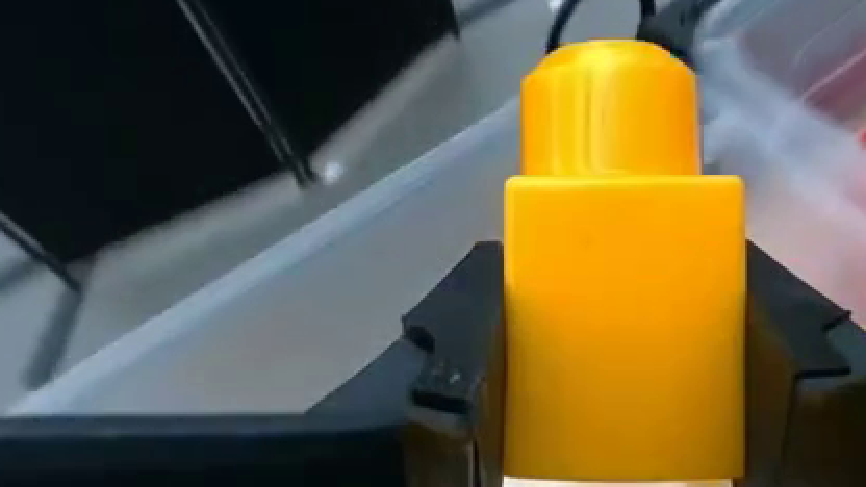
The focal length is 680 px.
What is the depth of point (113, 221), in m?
1.371
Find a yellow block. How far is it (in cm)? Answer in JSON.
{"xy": [621, 225], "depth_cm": 8.6}
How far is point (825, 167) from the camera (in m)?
0.205
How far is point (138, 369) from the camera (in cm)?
20.0
